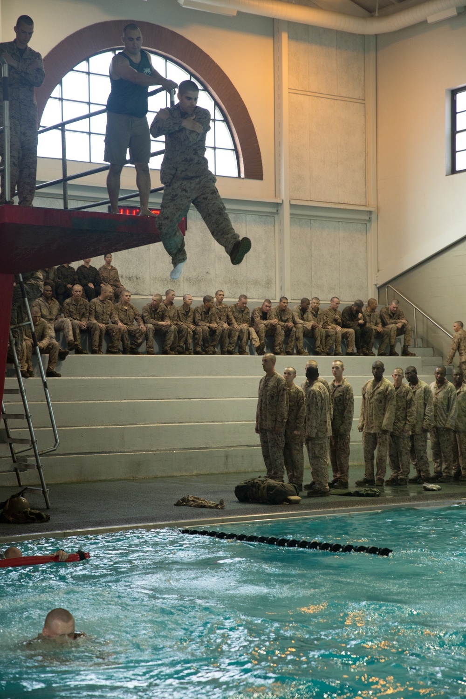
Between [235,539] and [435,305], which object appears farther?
[435,305]

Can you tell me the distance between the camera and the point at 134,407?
543 inches

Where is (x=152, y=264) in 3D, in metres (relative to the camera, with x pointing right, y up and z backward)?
(-1.92, 2.03, -18.89)

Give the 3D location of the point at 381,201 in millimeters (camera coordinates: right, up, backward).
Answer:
(4033, 4021, -21484)

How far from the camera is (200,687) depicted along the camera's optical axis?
4.54 m

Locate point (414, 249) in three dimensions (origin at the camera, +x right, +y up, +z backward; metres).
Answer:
(4.69, 2.58, -20.38)

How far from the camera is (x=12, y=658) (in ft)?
16.3

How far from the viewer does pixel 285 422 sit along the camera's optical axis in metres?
10.9

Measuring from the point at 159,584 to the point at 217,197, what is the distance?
128 inches

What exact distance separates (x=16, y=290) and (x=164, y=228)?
12.7 feet

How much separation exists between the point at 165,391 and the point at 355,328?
572 centimetres

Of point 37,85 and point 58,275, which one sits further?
point 58,275

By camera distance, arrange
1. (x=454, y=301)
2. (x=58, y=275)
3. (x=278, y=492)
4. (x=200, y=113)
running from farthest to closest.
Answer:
1. (x=454, y=301)
2. (x=58, y=275)
3. (x=278, y=492)
4. (x=200, y=113)

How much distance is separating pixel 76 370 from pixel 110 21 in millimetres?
9102

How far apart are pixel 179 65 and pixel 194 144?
1441 centimetres

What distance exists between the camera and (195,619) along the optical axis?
582 centimetres

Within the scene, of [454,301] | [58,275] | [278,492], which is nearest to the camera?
[278,492]

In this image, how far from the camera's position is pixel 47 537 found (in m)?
7.89

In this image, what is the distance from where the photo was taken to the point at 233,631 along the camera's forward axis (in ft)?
18.1

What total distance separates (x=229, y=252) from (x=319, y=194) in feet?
51.7

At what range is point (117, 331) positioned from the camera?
1495 centimetres

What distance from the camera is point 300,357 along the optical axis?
16.5 metres
